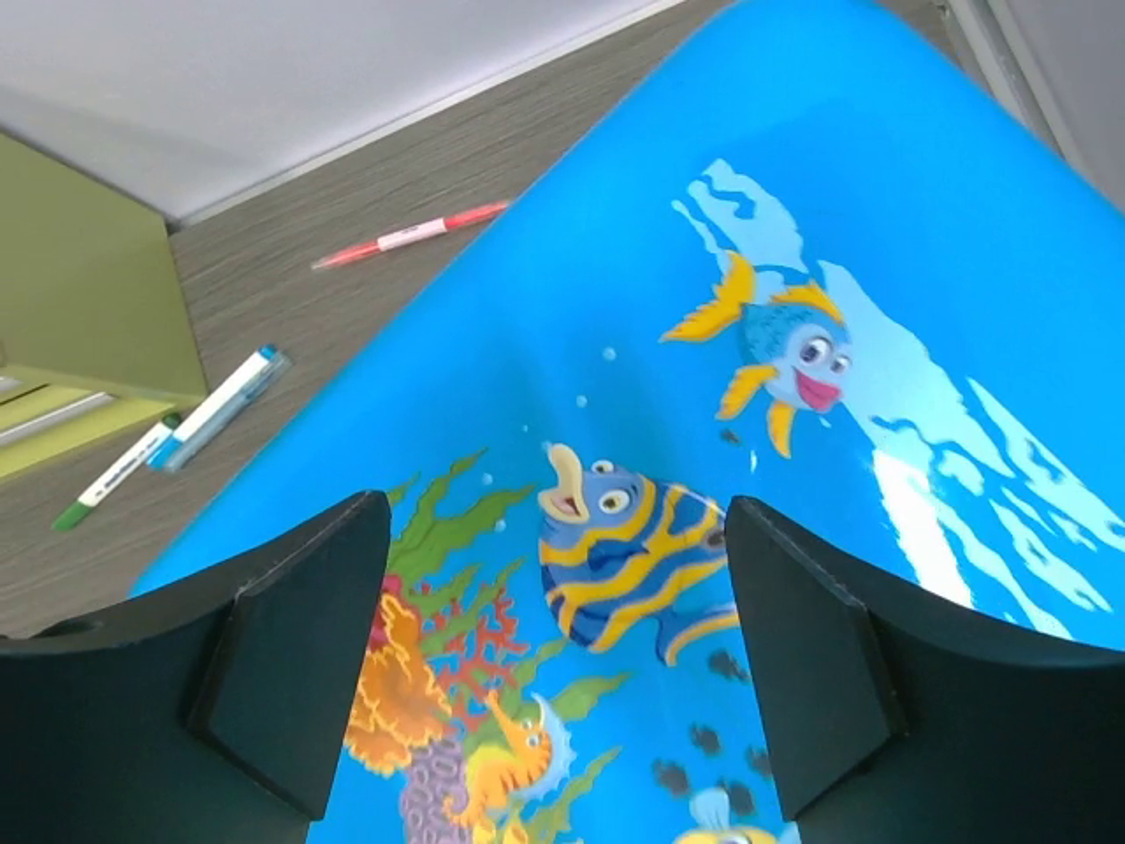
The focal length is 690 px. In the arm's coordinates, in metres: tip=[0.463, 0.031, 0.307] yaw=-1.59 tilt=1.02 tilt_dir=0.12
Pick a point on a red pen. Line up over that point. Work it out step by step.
Red pen: pixel (413, 234)
Where the gripper would land: (601, 507)
Error right in the image ≈ -0.160 m
Error up in the image ≈ 0.182 m
Image right, in the arm's axes = (cos(yaw), sin(yaw)) = (cos(-1.59), sin(-1.59)) = (-0.019, -1.000)
Image up, in the arm's axes = (-sin(yaw), cos(yaw)) = (1.000, -0.019)
Move = error right · image right + error up · image up = -0.160 · (-0.019, -1.000) + 0.182 · (1.000, -0.019) = (0.185, 0.157) m
Goal = tip + move = (0.463, 0.031) + (0.185, 0.157) = (0.648, 0.188) m
Length of the move = √(0.185² + 0.157²) = 0.243 m
Lined up before the move (within 0.02 m)? 0.243 ≥ 0.02, so no
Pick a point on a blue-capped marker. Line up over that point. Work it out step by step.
Blue-capped marker: pixel (217, 405)
Where the gripper would land: (601, 507)
Error right in the image ≈ -0.300 m
Error up in the image ≈ 0.068 m
Image right, in the arm's axes = (cos(yaw), sin(yaw)) = (cos(-1.59), sin(-1.59)) = (-0.019, -1.000)
Image up, in the arm's axes = (-sin(yaw), cos(yaw)) = (1.000, -0.019)
Move = error right · image right + error up · image up = -0.300 · (-0.019, -1.000) + 0.068 · (1.000, -0.019) = (0.074, 0.299) m
Goal = tip + move = (0.463, 0.031) + (0.074, 0.299) = (0.537, 0.330) m
Length of the move = √(0.074² + 0.299²) = 0.308 m
Lined up before the move (within 0.02 m)? 0.308 ≥ 0.02, so no
